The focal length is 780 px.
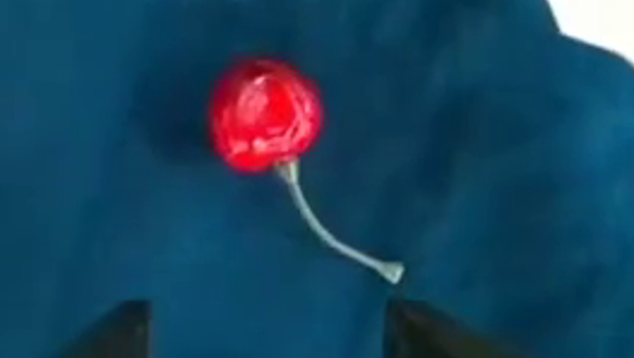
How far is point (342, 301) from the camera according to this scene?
0.165 metres

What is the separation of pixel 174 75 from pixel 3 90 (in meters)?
0.035

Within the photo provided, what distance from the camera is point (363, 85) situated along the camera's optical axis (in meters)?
0.162

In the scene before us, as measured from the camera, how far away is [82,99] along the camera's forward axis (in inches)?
6.16

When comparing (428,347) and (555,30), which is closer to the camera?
(428,347)

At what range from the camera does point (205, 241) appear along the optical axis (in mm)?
162

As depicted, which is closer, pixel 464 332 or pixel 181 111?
pixel 464 332

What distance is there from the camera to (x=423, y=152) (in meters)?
0.162

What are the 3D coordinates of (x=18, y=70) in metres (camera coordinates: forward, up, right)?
(0.148, 0.021, -0.059)

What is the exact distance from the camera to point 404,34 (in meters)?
0.161

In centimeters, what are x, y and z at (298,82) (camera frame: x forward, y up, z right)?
(15.0, 1.8, -0.4)

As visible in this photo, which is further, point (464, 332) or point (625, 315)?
point (625, 315)

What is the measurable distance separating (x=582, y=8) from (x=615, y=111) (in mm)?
24

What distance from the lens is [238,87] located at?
150 mm

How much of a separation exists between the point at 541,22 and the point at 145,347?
0.106m

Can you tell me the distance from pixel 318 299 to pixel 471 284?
3.1 centimetres

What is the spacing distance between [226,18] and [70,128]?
40 mm

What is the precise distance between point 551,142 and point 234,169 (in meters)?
0.063

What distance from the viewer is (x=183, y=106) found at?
0.533 feet

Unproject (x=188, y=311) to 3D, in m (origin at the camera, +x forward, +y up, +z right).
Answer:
(0.161, -0.028, -0.027)

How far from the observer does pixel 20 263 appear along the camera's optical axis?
0.150m
